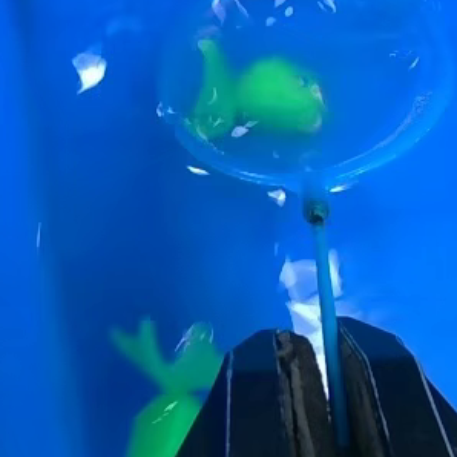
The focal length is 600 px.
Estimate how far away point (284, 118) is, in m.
0.142
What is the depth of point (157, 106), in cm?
15.8
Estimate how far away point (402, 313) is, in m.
0.158
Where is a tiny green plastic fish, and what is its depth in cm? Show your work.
Location: (275, 95)
Opposite edges: (201, 88), (322, 100)
Size in the image = sqrt((322 - 201)^2 + (100 - 88)^2) = 122 px
Actual size ≈ 2.9 cm
Depth = focal length * actual size / size in the image = 600 * 2.9 / 122 = 14.3 cm
